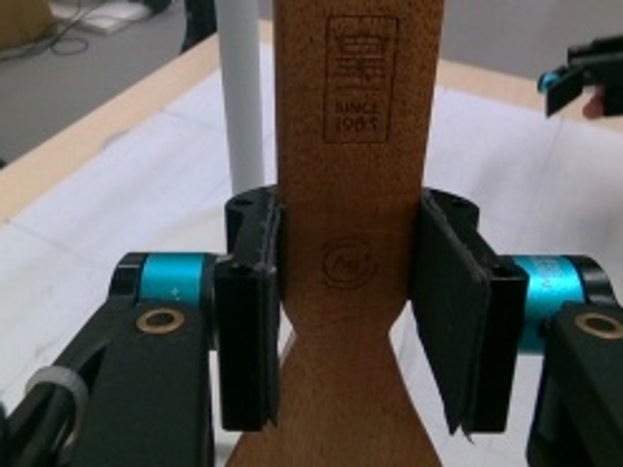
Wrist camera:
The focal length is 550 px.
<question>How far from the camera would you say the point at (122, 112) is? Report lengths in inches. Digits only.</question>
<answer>24</answer>
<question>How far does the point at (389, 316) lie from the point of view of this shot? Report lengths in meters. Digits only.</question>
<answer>0.10</answer>
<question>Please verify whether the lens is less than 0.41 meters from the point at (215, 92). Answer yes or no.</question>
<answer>No.</answer>
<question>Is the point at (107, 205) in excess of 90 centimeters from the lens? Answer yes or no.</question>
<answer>No.</answer>
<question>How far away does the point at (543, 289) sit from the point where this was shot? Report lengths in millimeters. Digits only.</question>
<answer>79</answer>
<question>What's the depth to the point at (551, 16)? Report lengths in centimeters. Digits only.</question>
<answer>239</answer>
